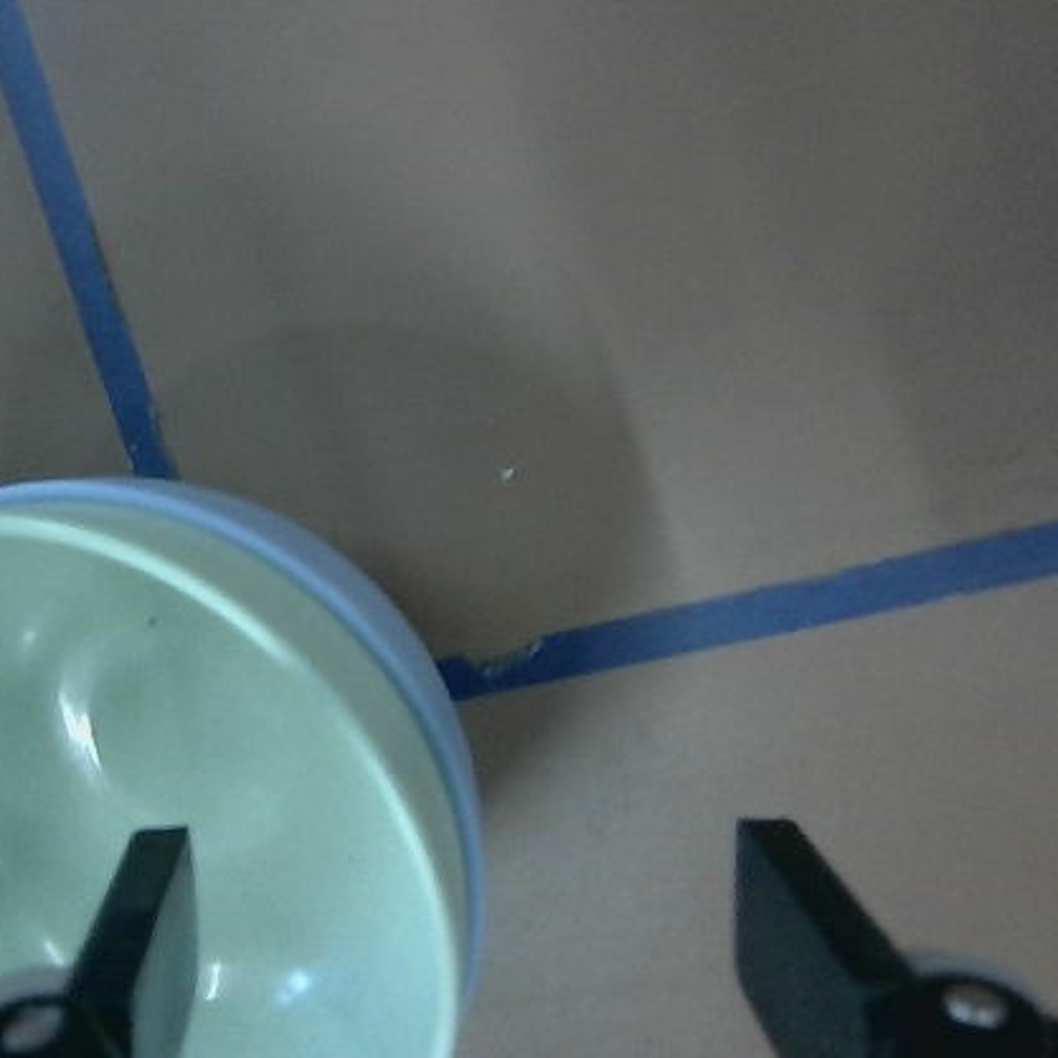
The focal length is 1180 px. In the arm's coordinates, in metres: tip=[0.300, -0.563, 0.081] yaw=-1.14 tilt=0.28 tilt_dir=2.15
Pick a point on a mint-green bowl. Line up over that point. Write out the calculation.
Mint-green bowl: pixel (31, 676)
Going straight down, the gripper lands at: (545, 667)
Error right in the picture ≈ -0.107 m
Error up in the picture ≈ -0.004 m
Picture right, in the arm's axes = (cos(yaw), sin(yaw)) = (cos(-1.14), sin(-1.14)) = (0.418, -0.909)
Picture up, in the arm's axes = (-sin(yaw), cos(yaw)) = (0.909, 0.418)
Move = error right * picture right + error up * picture up = -0.107 * (0.418, -0.909) + (-0.004) * (0.909, 0.418) = (-0.048, 0.096) m
Goal = tip + move = (0.300, -0.563) + (-0.048, 0.096) = (0.252, -0.467) m
Length of the move = sqrt((-0.048)^2 + 0.096^2) = 0.107 m
Lined up before the move (within 0.02 m)? 0.107 >= 0.02, so no
